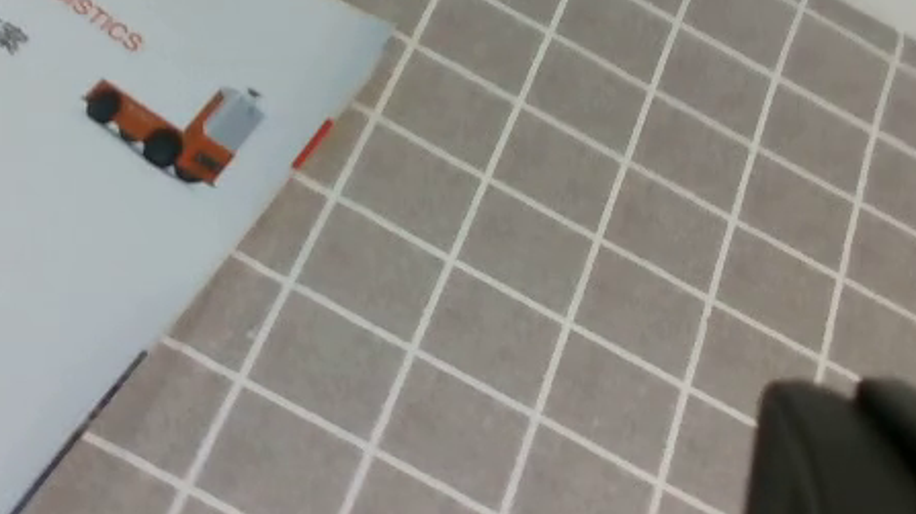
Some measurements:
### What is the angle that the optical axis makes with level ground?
59°

